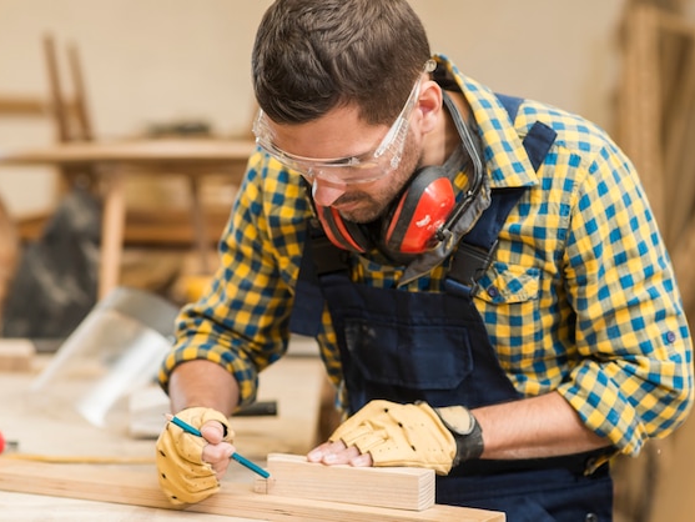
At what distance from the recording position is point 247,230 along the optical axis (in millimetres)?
2358

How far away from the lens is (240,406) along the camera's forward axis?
239cm

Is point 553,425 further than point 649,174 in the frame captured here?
No

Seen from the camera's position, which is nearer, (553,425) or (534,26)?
(553,425)

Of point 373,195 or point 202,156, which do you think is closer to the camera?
point 373,195

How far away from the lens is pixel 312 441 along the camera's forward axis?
8.31 feet

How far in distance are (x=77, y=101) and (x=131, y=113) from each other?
69 cm

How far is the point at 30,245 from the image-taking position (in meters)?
5.04

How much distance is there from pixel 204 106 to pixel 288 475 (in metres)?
4.71

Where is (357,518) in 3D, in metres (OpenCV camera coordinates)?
(0.02, 0.44, 1.75)

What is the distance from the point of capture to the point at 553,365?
2177mm

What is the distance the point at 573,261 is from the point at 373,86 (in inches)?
21.2

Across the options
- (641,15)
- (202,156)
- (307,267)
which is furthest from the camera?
(641,15)

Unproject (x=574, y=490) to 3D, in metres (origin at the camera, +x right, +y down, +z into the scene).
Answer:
(0.48, 0.49, 2.18)

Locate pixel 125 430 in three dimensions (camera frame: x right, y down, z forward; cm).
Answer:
(-58, 44, 270)

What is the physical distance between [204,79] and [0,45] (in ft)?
4.42

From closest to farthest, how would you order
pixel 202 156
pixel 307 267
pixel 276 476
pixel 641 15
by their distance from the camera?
pixel 276 476 < pixel 307 267 < pixel 202 156 < pixel 641 15

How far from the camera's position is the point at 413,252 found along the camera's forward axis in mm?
2022

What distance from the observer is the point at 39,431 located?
263 centimetres

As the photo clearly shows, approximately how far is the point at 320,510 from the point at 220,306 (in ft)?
2.43

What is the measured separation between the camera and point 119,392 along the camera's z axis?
2.96m

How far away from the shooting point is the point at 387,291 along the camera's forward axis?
2124 millimetres

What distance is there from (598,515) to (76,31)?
16.8 ft
